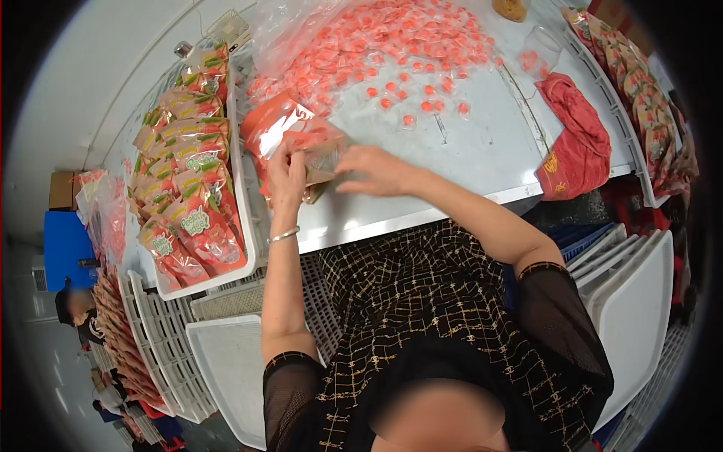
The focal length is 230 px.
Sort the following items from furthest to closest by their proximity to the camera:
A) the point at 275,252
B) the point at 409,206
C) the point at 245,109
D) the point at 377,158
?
the point at 245,109 > the point at 409,206 > the point at 275,252 > the point at 377,158

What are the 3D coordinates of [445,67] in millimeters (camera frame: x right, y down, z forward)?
(210, -372, 390)

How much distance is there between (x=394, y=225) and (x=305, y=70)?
39.9 cm

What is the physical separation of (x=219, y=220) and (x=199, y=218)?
5.1 centimetres

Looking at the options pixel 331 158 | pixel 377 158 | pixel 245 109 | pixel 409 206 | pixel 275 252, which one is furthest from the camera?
pixel 245 109

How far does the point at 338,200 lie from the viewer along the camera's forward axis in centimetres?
46.2

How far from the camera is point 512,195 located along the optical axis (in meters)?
0.37

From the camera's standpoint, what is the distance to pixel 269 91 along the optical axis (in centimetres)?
48.6

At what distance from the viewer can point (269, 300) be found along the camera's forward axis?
1.066 ft

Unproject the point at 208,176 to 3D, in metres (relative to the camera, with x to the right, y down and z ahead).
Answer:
(-0.322, -0.125, 0.433)

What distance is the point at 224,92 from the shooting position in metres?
0.46

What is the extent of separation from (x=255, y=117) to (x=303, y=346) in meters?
0.51

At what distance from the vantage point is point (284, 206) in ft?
1.05

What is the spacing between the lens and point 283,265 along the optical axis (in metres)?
0.33

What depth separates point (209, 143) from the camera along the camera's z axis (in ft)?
1.35

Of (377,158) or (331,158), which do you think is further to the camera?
(331,158)

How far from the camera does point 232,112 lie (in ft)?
1.54

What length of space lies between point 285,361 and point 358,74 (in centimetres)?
57.1

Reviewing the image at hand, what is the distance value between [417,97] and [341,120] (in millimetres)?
174

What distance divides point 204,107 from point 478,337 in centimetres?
68.0

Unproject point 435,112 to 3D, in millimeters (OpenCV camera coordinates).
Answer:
(170, -248, 407)

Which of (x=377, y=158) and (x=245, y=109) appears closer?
(x=377, y=158)

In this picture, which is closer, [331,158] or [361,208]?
[331,158]
